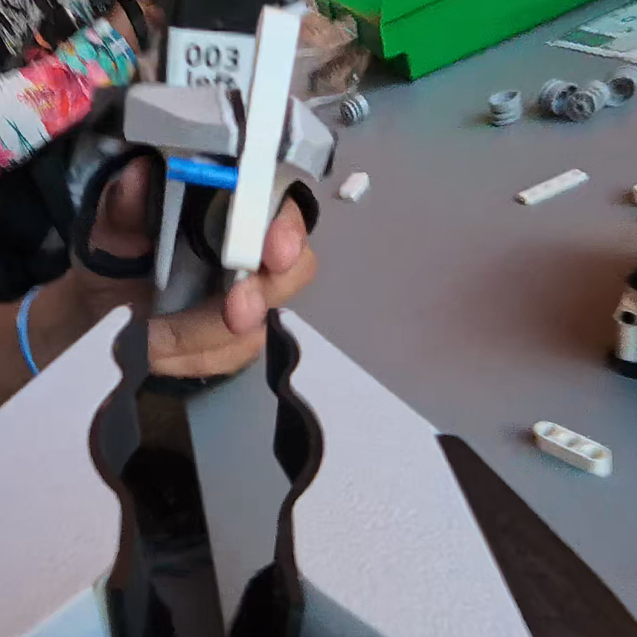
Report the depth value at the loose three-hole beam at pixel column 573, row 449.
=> ~215mm
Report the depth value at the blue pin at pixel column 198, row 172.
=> ~137mm
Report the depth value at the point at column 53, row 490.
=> ~77mm
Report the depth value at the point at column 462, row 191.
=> ~374mm
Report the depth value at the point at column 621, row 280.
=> ~284mm
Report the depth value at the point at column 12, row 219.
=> ~1030mm
